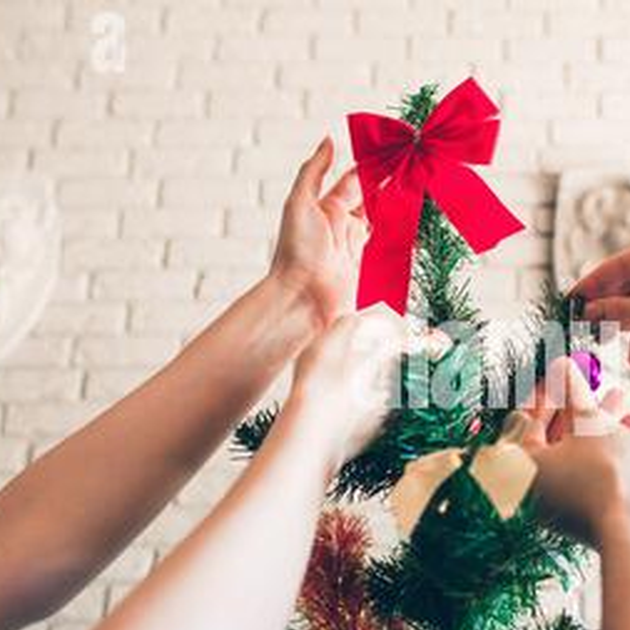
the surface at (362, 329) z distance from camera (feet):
4.2
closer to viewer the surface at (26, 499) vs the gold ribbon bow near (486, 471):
gold ribbon bow near (486, 471)
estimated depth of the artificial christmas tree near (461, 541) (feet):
3.7
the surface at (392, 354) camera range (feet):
4.1
